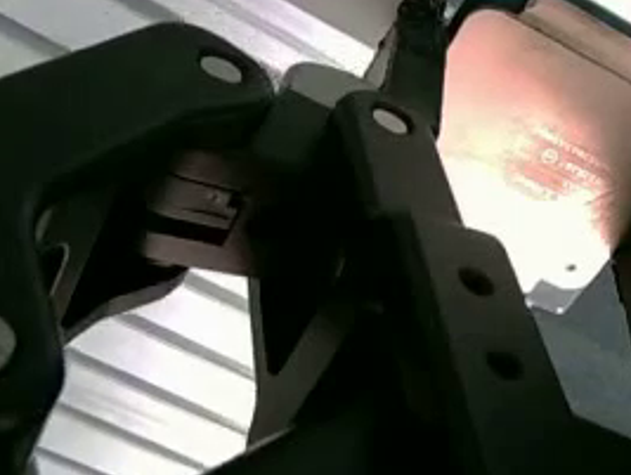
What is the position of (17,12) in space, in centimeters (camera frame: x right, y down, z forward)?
(-12.2, -9.4, 41.2)

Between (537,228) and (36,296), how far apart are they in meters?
0.096

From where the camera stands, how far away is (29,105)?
0.092 metres

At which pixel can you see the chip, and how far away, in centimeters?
(563, 135), 14.1 centimeters

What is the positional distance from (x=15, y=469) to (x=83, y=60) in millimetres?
46

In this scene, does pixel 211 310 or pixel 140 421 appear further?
pixel 140 421

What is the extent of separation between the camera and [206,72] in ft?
0.349

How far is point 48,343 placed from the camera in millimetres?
71

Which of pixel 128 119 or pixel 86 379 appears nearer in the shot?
pixel 128 119

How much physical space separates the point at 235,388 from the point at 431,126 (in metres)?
0.418

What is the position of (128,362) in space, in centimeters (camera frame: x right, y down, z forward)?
(-9.5, 6.5, 51.7)

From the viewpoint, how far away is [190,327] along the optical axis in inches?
19.56

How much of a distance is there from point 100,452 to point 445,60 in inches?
18.64

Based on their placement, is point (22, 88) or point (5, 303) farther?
point (22, 88)

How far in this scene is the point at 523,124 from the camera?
0.141m

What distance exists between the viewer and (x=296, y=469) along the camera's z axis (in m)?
0.072

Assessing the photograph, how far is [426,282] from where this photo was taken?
8.3cm

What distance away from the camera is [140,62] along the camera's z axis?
0.338 ft
